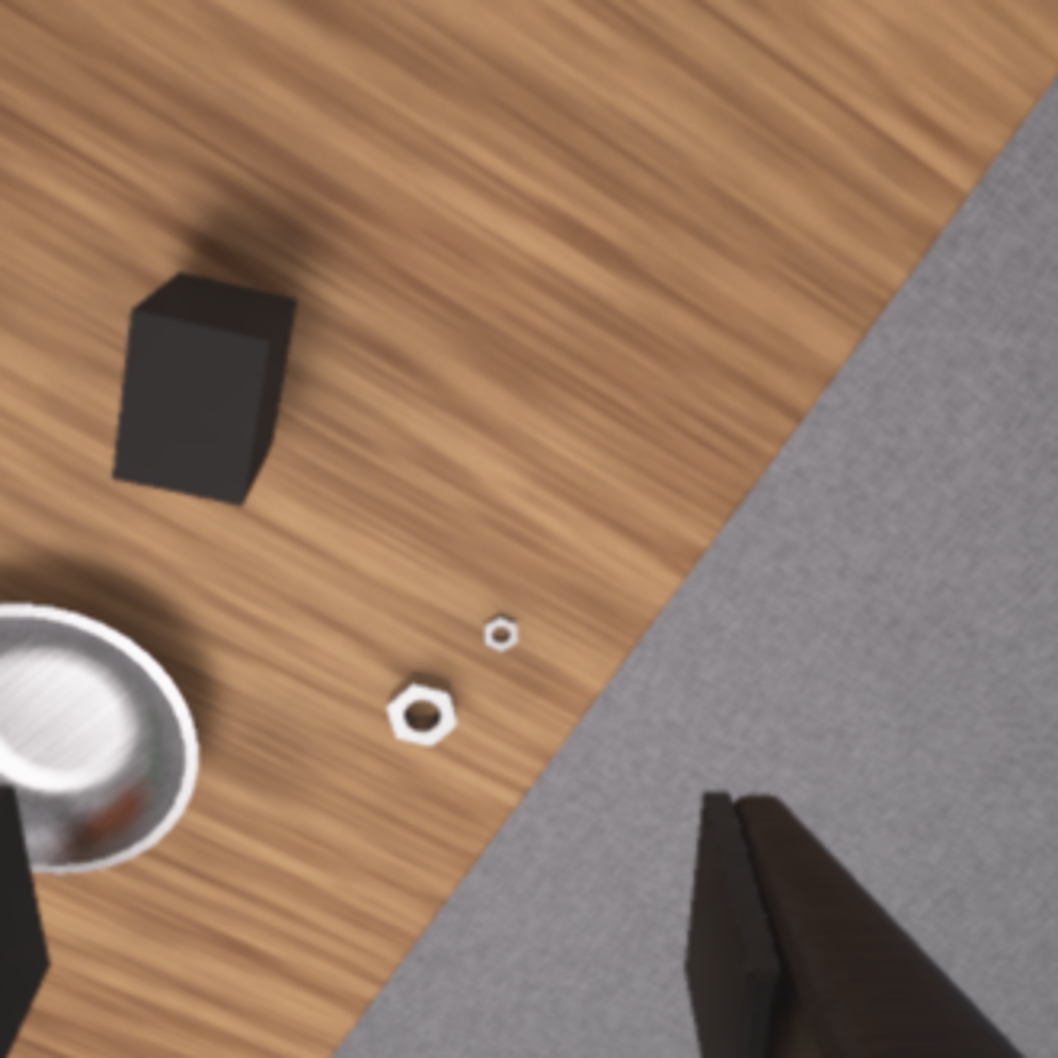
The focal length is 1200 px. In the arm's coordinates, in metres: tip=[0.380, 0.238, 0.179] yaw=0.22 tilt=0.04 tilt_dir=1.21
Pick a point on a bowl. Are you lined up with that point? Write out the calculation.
Bowl: at (43, 730)
Where the gripper would land: (440, 280)
Gap right in the picture ≈ -0.127 m
Gap up in the picture ≈ -0.141 m
Picture right, in the arm's axes = (cos(yaw), sin(yaw)) = (cos(0.22), sin(0.22)) = (0.976, 0.218)
Picture up, in the arm's axes = (-sin(yaw), cos(yaw)) = (-0.218, 0.976)
Move = gap right * picture right + gap up * picture up = -0.127 * (0.976, 0.218) + (-0.141) * (-0.218, 0.976) = (-0.093, -0.165) m
Goal = tip + move = (0.380, 0.238) + (-0.093, -0.165) = (0.287, 0.073) m
Distance to move = sqrt((-0.093)^2 + (-0.165)^2) = 0.189 m
Lined up (within 0.02 m)? 0.189 >= 0.02, so no
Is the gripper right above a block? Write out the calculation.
Block: at (202, 388)
Where the gripper would land: (440, 280)
Gap right in the picture ≈ -0.056 m
Gap up in the picture ≈ -0.017 m
Picture right, in the arm's axes = (cos(yaw), sin(yaw)) = (cos(0.22), sin(0.22)) = (0.976, 0.218)
Picture up, in the arm's axes = (-sin(yaw), cos(yaw)) = (-0.218, 0.976)
Move = gap right * picture right + gap up * picture up = -0.056 * (0.976, 0.218) + (-0.017) * (-0.218, 0.976) = (-0.051, -0.029) m
Goal = tip + move = (0.380, 0.238) + (-0.051, -0.029) = (0.329, 0.209) m
Distance to move = sqrt((-0.051)^2 + (-0.029)^2) = 0.059 m
Lined up (within 0.02 m)? 0.059 >= 0.02, so no
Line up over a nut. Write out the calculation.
Nut: at (500, 640)
Where the gripper would land: (440, 280)
Gap right in the picture ≈ 0.018 m
Gap up in the picture ≈ -0.109 m
Picture right, in the arm's axes = (cos(yaw), sin(yaw)) = (cos(0.22), sin(0.22)) = (0.976, 0.218)
Picture up, in the arm's axes = (-sin(yaw), cos(yaw)) = (-0.218, 0.976)
Move = gap right * picture right + gap up * picture up = 0.018 * (0.976, 0.218) + (-0.109) * (-0.218, 0.976) = (0.041, -0.102) m
Goal = tip + move = (0.380, 0.238) + (0.041, -0.102) = (0.421, 0.136) m
Distance to move = sqrt(0.041^2 + (-0.102)^2) = 0.110 m
Lined up already (within 0.02 m)? 0.110 >= 0.02, so no
